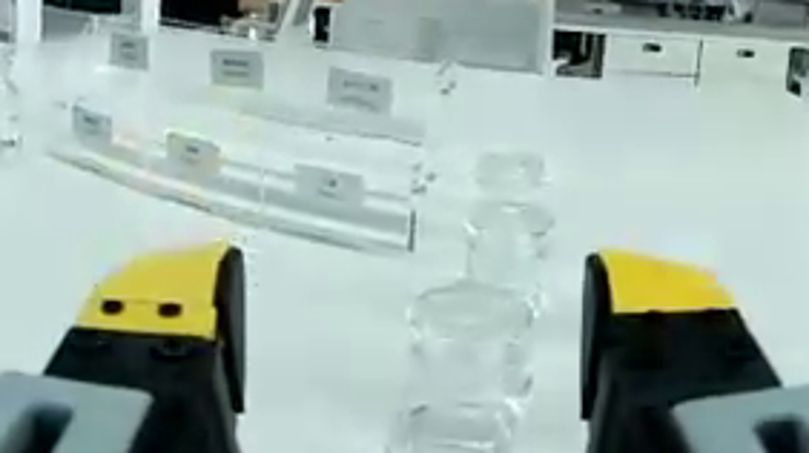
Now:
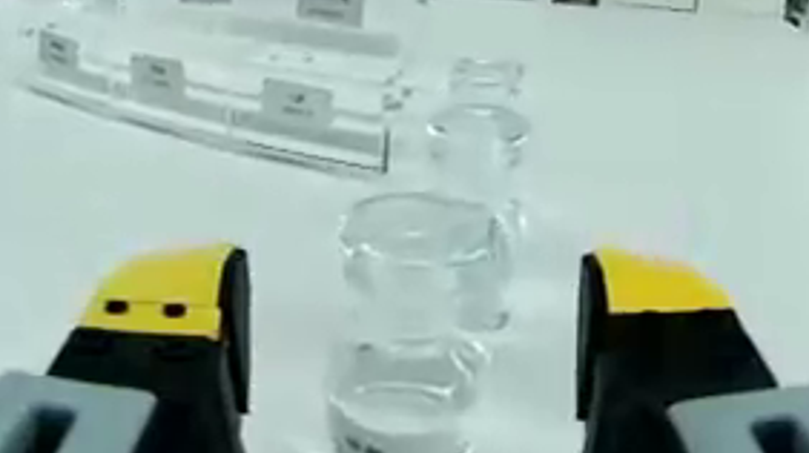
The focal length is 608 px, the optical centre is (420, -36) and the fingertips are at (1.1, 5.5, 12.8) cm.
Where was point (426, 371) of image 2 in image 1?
[471, 429]
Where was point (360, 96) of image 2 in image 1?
[387, 178]
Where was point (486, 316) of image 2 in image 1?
[519, 381]
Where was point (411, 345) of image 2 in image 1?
[458, 408]
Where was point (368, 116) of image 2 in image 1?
[396, 197]
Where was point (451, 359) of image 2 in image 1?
[495, 420]
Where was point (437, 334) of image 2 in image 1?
[481, 399]
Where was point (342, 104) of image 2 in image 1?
[372, 187]
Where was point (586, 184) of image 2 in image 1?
[598, 237]
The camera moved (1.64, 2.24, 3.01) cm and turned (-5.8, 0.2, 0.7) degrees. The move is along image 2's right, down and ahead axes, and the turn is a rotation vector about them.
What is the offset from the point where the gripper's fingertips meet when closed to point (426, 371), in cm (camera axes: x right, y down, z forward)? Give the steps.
Same point in image 1: (471, 429)
Lens distortion: too large to triangulate
Depth by eye ≈ 13.3 cm
Right of the camera ≈ 0.1 cm
Down from the camera ≈ 10.6 cm
From the fingertips = (right, down, depth) - fingertips = (0.1, 10.6, 13.3) - (1.1, 5.5, 12.8) = (-1.0, 5.1, 0.5) cm
Between the fingers? no
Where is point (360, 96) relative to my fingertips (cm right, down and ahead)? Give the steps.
Same point in image 1: (387, 178)
Lens distortion: small
With the camera's turn undone = (387, 178) rotated by (5.8, -0.2, -0.7) degrees = (388, 111)
Parallax in x = 388 - 360 = 28 px
Pixels from centre = 388 - 420 = -32 px
Depth = (focal length * move right - pixels from centre * move ahead) / parallax = (608 * 1.64 - (-32) * 3.01) / 28 = (997.12 - (-96.32)) / 28 = 1093.44 / 28 = 39.1 cm
Right of the camera ≈ -4.0 cm
Down from the camera ≈ 8.6 cm
From the fingertips = (right, down, depth) - fingertips = (-4.0, 8.6, 39.1) - (1.1, 5.5, 12.8) = (-5.1, 3.1, 26.3) cm
Between the fingers? no
